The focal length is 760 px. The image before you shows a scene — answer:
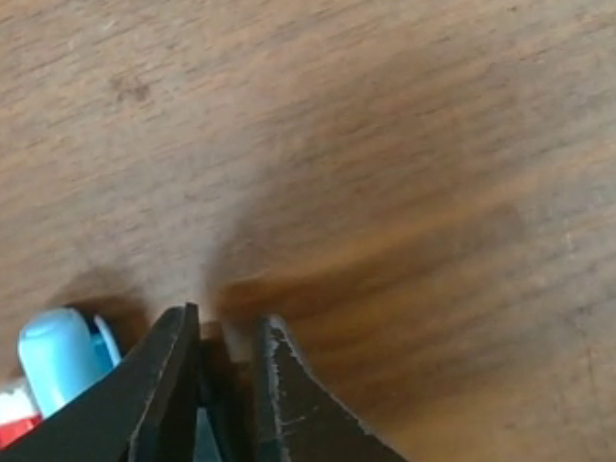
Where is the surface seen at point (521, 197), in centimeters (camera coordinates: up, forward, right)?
(0.6, 14.5, 4.0)

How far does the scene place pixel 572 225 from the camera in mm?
145

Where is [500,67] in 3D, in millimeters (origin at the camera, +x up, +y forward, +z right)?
(30, 141, 35)

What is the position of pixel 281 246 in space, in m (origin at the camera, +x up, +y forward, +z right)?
(-0.003, 0.154, -0.006)

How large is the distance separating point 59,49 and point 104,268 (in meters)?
0.05

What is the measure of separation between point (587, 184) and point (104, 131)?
0.10 meters

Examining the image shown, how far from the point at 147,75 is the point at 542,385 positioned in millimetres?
100

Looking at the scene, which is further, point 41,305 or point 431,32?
point 41,305

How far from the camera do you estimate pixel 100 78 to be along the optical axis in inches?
5.99

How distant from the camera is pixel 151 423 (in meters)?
0.09

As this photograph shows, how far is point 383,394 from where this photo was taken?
15.8 cm

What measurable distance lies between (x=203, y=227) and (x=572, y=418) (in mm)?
83

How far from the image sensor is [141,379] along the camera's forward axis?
4.18 inches

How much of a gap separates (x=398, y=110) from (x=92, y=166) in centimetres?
6.4

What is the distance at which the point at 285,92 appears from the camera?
0.15 metres

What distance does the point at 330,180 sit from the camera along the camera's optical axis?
15.0 cm

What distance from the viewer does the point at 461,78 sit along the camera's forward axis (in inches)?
5.60

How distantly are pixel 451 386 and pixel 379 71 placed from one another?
6.5 cm

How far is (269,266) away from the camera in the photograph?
0.511 ft

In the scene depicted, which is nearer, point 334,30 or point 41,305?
point 334,30
